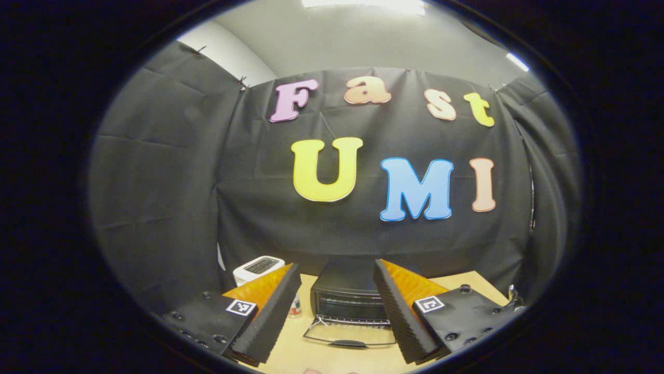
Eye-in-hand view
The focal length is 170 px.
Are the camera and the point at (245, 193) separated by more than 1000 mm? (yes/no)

No.

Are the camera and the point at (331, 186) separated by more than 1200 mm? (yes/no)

No.

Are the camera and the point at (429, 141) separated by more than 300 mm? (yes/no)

Yes.

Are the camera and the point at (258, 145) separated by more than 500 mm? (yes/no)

Yes.

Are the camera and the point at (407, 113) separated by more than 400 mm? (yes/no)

Yes.

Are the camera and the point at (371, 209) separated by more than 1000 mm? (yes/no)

No.

